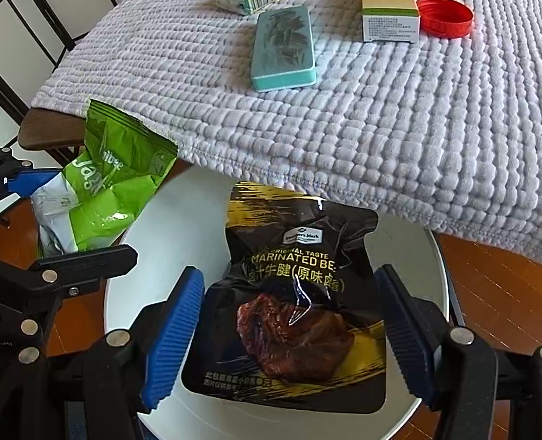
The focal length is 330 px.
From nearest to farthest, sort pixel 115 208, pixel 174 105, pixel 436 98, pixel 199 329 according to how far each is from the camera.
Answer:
pixel 199 329
pixel 115 208
pixel 436 98
pixel 174 105

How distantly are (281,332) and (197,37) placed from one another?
0.830ft

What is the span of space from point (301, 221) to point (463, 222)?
0.288 ft

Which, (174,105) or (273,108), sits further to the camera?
(174,105)

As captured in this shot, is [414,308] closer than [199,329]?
Yes

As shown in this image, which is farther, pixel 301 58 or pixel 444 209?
pixel 301 58

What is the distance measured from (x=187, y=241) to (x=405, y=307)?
27.0 centimetres

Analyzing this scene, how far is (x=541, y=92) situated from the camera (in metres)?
0.14

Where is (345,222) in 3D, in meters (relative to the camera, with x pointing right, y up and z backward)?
(0.030, -0.001, -0.131)

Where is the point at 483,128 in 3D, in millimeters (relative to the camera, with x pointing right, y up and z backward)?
(118, 49, -147)

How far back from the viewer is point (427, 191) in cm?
14.8

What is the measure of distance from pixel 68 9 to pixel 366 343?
1916mm

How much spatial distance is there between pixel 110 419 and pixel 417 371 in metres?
0.07

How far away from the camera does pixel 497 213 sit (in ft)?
0.44

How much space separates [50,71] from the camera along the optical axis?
1.26 metres

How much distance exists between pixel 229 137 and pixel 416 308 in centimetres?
14.1

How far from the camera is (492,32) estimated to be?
0.576ft

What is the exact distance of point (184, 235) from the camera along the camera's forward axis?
32.1cm

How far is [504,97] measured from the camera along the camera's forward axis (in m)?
0.15

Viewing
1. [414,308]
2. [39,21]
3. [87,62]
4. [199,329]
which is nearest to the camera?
[414,308]

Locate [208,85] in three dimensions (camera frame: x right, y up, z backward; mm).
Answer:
(-45, 94, -213)

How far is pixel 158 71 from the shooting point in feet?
0.79

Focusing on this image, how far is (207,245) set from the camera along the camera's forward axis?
351 mm
